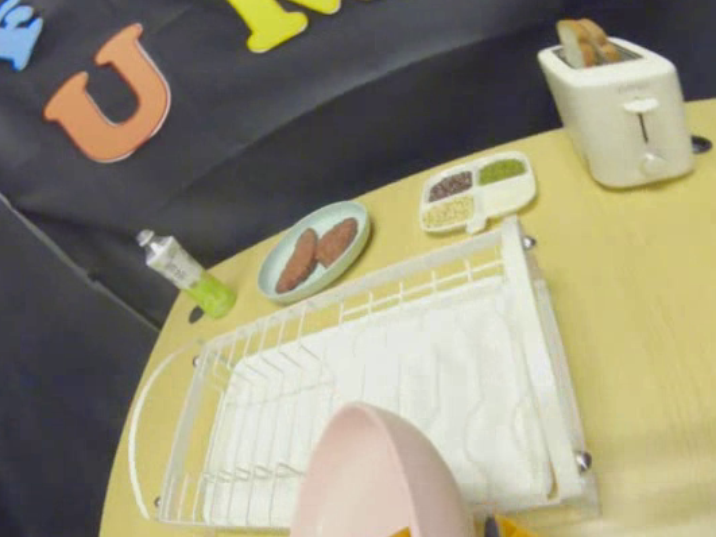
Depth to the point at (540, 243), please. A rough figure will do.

It's 44 centimetres away.

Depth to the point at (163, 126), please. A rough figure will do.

It's 76 centimetres away.

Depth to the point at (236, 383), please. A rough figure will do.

It's 53 centimetres away.

